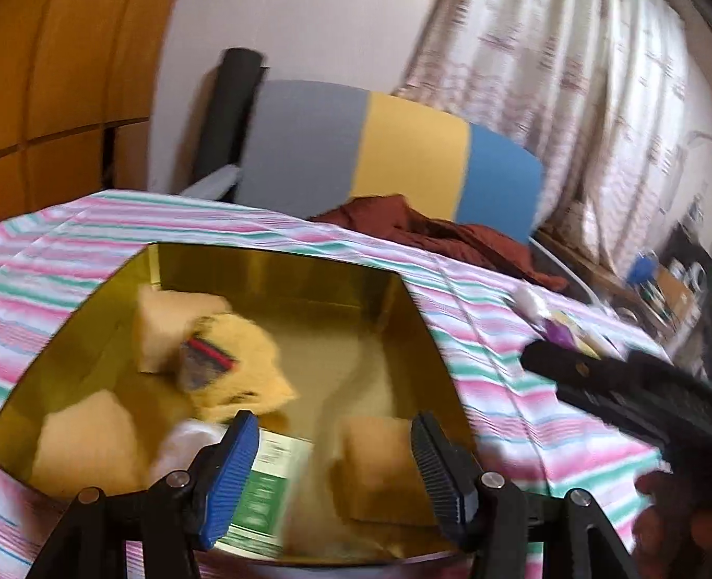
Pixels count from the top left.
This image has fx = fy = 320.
Depth to the spot at (340, 152), please. Report lengths in centimeters. Digits only.
98.9

Could you estimate how far the spot at (253, 139) is from the camera, in centimeters? Digits only.
94.7

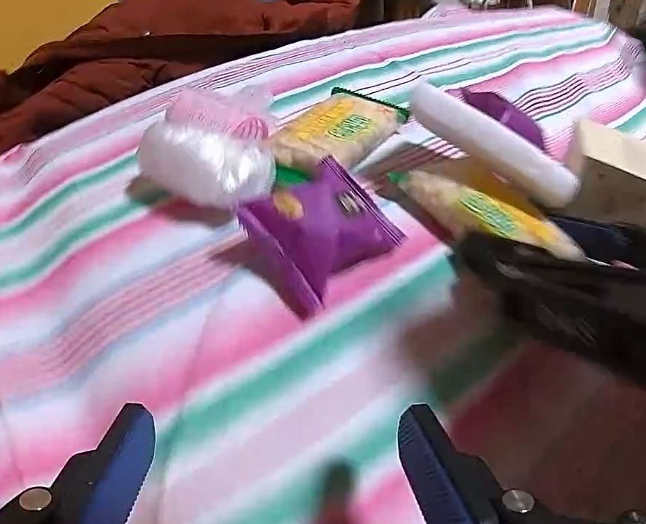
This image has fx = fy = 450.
Depth to the spot at (625, 225), please. Report lengths in centimeters. Digits only.
18.0

Could you estimate how far the spot at (206, 133) is from the camera, in centimeters? Digits only.
21.7

